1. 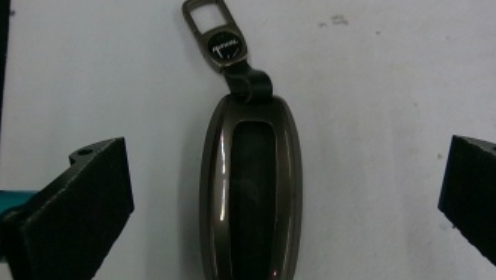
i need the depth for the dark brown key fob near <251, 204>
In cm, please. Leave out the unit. 12.8
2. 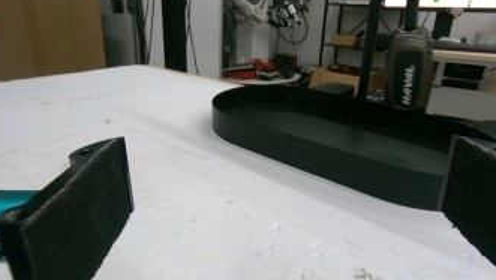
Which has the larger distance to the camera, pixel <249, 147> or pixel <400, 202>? pixel <249, 147>
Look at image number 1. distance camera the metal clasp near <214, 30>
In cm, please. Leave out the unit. 15.8
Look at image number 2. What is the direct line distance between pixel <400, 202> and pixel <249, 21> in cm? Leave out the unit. 292.1
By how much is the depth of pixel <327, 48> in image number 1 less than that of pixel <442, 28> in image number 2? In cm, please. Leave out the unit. 152.0
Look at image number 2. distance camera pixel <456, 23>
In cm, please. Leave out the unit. 249.3
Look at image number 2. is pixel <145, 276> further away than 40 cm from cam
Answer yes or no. No
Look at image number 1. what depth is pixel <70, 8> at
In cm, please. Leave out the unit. 15.9
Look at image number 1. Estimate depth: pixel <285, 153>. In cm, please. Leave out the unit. 13.1
